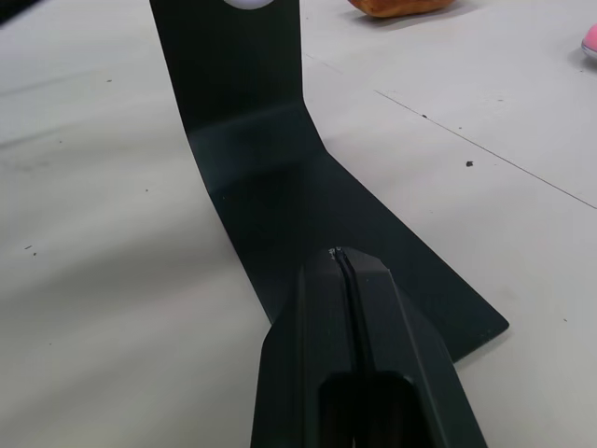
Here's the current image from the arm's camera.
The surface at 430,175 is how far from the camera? The depth is 0.153 m.
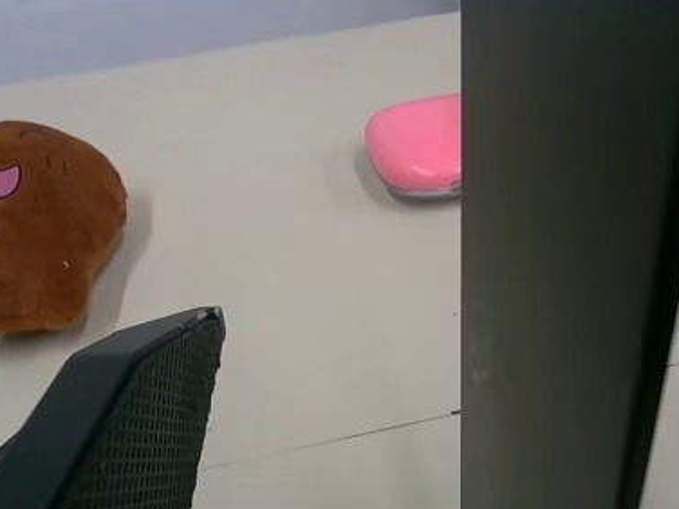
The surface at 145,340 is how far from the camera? The depth is 0.082 m.
